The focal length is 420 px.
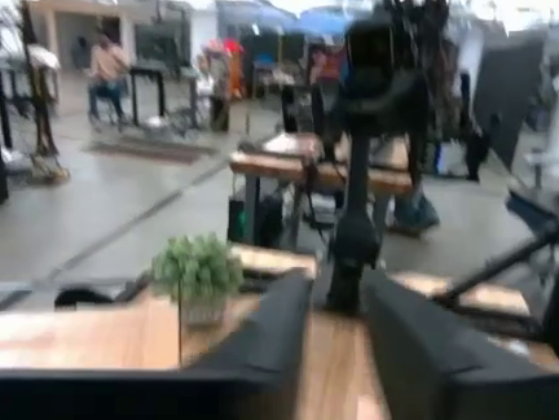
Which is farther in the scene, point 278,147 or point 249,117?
point 249,117

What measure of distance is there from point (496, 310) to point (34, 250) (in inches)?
106.48

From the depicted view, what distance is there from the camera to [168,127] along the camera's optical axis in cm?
566.6

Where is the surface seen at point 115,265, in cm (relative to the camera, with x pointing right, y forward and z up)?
(-97.5, 256.0, -33.0)

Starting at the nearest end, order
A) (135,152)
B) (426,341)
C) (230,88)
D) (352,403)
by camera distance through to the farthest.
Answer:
(426,341) < (352,403) < (135,152) < (230,88)

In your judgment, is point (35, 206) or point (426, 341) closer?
point (426, 341)

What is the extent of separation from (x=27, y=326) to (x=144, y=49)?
5511mm

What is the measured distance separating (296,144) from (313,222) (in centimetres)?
95.9

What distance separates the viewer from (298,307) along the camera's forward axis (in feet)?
0.259

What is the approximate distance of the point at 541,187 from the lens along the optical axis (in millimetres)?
2686

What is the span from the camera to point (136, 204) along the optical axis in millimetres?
3467

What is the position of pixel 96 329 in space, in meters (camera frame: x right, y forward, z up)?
(-0.186, 0.436, -0.122)

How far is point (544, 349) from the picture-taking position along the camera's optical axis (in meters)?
0.669

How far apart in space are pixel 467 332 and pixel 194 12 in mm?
5725

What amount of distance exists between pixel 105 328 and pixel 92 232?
2.731 m

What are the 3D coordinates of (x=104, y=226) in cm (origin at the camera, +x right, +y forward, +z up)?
(-124.7, 306.2, -11.6)

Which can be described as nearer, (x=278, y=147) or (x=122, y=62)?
(x=278, y=147)

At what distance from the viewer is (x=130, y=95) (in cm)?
553.5

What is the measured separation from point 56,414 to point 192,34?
5741 millimetres

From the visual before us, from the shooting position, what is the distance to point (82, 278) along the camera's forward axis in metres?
2.400

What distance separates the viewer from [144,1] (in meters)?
5.135

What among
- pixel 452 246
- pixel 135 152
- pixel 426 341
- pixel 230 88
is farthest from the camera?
pixel 230 88

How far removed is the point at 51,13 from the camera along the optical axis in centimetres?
513.3
